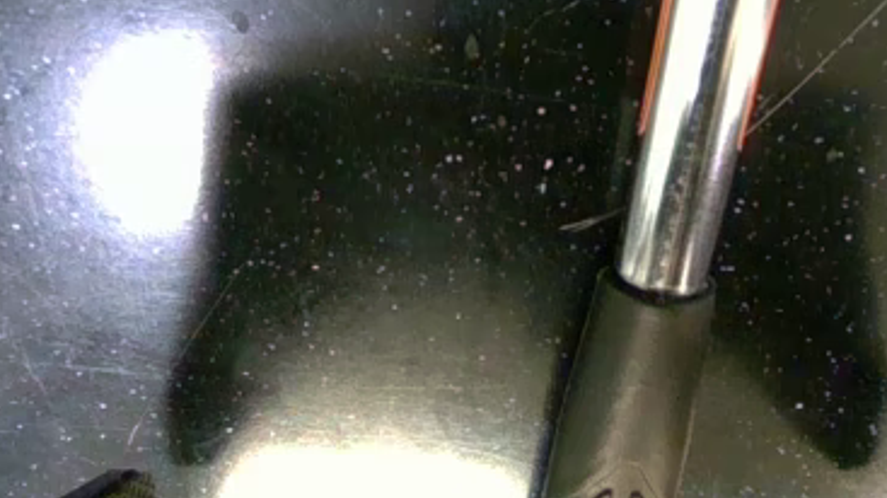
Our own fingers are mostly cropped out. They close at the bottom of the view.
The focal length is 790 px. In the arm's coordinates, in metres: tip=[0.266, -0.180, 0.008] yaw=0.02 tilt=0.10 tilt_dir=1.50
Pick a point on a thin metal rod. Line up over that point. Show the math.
Thin metal rod: pixel (677, 230)
Where the gripper would land: (526, 482)
Error right in the picture ≈ 0.015 m
Error up in the picture ≈ 0.036 m
Picture right, in the arm's axes = (cos(yaw), sin(yaw)) = (cos(0.02), sin(0.02)) = (1.000, 0.020)
Picture up, in the arm's axes = (-sin(yaw), cos(yaw)) = (-0.020, 1.000)
Move = error right × picture right + error up × picture up = 0.015 × (1.000, 0.020) + 0.036 × (-0.020, 1.000) = (0.014, 0.036) m
New position = tip + move = (0.266, -0.180) + (0.014, 0.036) = (0.280, -0.144) m
Length of the move = √(0.014² + 0.036²) = 0.039 m
Lined up before the move (within 0.02 m)? 0.039 ≥ 0.02, so no
